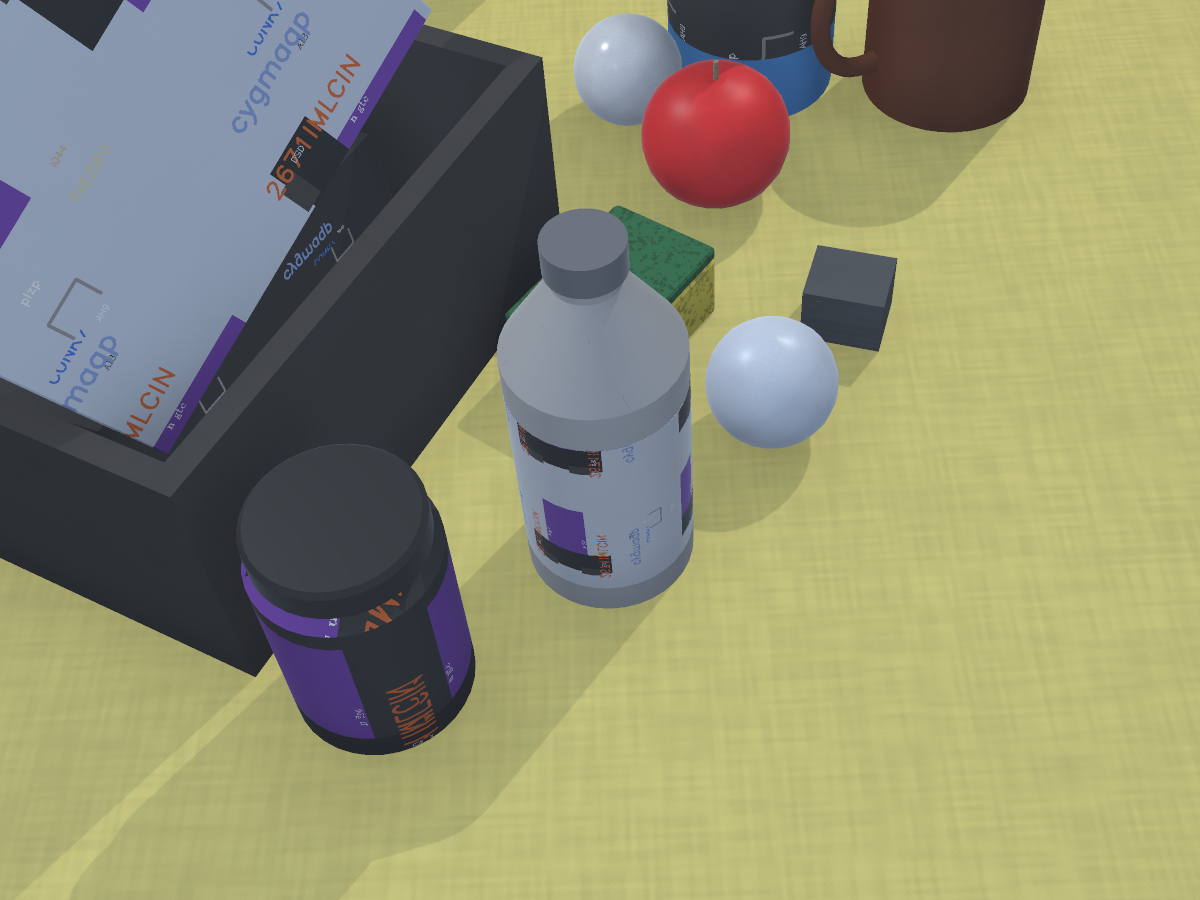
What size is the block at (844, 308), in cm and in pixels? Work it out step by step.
Actual span ≈ 4.2 cm
Opposite edges: (838, 343), (855, 251)
Apparent span = sqrt((855 - 838)^2 + (343 - 251)^2) = 94 px
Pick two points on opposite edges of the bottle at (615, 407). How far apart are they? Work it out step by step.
Actual span ≈ 6.7 cm
Opposite edges: (506, 411), (690, 405)
Apparent span = sqrt((690 - 506)^2 + (411 - 405)^2) = 184 px
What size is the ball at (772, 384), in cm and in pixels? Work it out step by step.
Actual span ≈ 5.5 cm
Opposite edges: (772, 316), (772, 448)
Apparent span = 448 - 316 = 132 px
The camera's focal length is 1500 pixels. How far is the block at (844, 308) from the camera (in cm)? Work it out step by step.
Distance = focal length * actual span / apparent span = 1500 * 4.2 / 94 = 67.0 cm
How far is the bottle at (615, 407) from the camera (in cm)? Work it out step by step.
Distance = focal length * actual span / apparent span = 1500 * 6.7 / 184 = 54.6 cm
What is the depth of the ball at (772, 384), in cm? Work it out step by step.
Distance = focal length * actual span / apparent span = 1500 * 5.5 / 132 = 62.5 cm
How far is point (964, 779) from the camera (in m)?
0.552
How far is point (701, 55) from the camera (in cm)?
77.0
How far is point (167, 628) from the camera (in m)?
0.606
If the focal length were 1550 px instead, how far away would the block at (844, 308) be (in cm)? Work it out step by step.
Distance = focal length * actual span / apparent span = 1550 * 4.2 / 94 = 69.3 cm
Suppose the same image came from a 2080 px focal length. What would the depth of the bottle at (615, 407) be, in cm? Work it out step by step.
Distance = focal length * actual span / apparent span = 2080 * 6.7 / 184 = 75.7 cm
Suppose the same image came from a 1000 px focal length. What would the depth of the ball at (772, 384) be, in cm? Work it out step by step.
Distance = focal length * actual span / apparent span = 1000 * 5.5 / 132 = 41.7 cm
